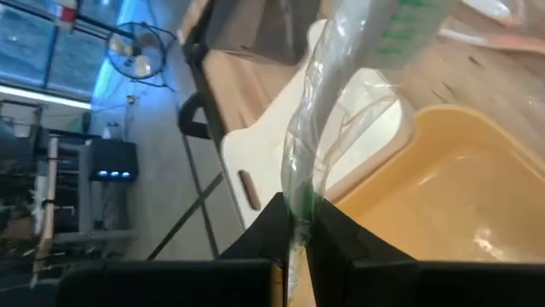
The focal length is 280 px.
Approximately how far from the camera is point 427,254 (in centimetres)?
23.0

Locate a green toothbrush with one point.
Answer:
(317, 136)

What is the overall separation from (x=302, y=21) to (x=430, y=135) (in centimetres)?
25.6

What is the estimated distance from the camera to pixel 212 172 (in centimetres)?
207.7

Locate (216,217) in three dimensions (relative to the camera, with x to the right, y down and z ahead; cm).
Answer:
(-41.2, 43.6, 197.5)

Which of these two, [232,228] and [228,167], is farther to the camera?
[232,228]

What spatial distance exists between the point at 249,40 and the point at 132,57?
291.6 cm

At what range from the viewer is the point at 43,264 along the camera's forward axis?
2.724m

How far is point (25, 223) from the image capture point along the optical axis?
2737 millimetres

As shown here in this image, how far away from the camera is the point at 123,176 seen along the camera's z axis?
3.153 meters

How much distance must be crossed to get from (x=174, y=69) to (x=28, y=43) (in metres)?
2.290

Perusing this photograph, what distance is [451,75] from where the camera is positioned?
0.237 metres

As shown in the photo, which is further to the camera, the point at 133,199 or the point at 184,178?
the point at 133,199

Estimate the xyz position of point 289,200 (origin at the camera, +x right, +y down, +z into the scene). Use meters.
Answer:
(0.005, 0.015, 0.090)

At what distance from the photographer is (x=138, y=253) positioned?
2.969m

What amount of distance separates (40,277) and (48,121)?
80.82 inches

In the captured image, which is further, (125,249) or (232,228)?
(125,249)

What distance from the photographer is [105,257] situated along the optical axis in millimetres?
3185
